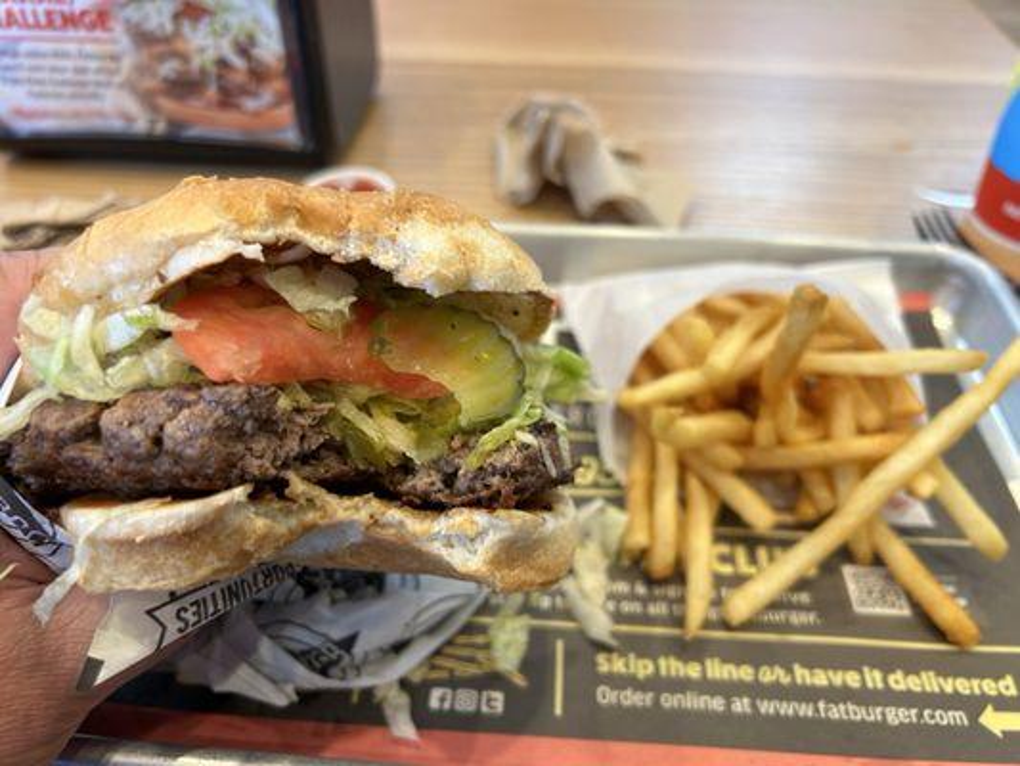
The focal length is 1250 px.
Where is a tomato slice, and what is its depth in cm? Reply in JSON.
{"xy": [284, 343], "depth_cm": 28.7}
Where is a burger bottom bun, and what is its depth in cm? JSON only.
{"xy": [314, 540], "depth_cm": 29.9}
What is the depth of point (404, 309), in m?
0.302
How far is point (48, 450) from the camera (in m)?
0.283
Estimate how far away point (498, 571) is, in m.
0.291
